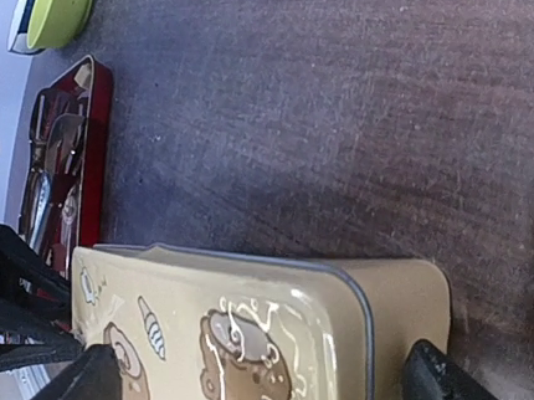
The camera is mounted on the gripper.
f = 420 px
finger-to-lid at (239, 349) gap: 11mm
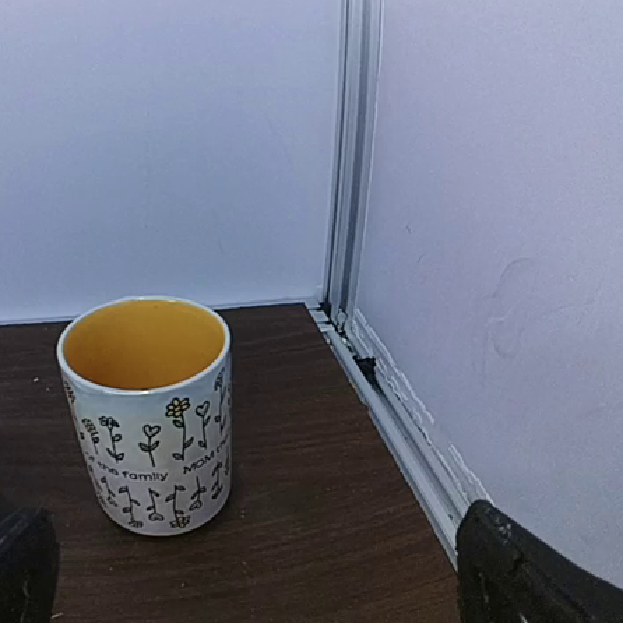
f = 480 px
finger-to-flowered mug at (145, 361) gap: 194mm
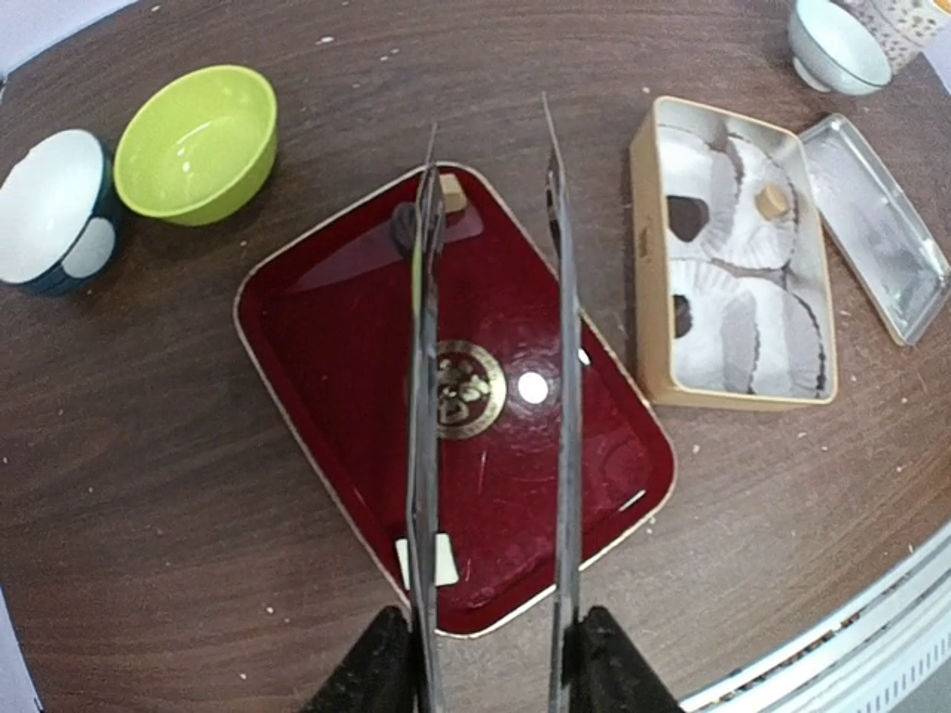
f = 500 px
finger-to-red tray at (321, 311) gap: 229mm
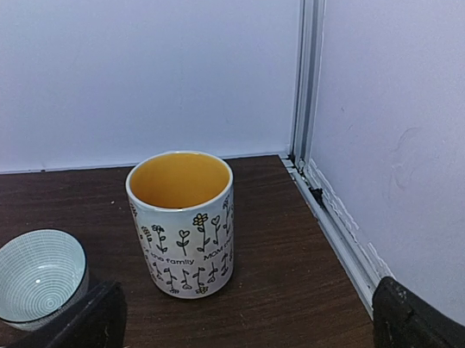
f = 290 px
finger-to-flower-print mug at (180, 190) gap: 194mm
